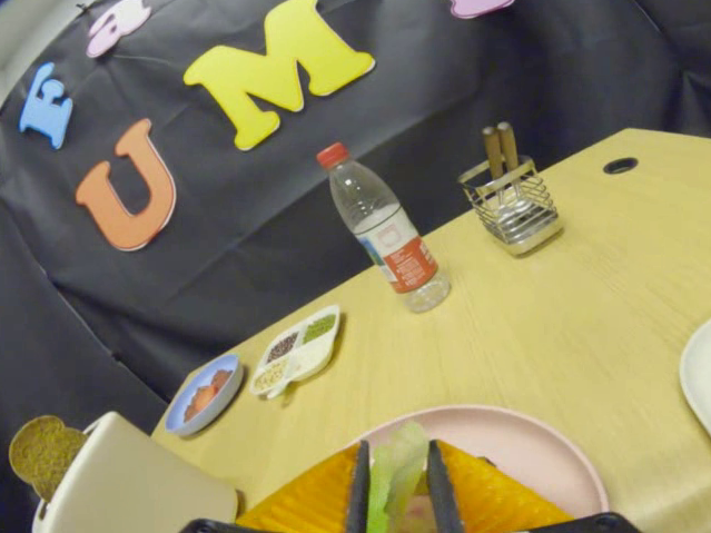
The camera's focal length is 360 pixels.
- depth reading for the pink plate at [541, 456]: 6.1 in.
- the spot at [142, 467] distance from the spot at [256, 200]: 26.3 in.
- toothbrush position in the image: Can't see any toothbrush.
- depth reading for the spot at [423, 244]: 15.8 in.
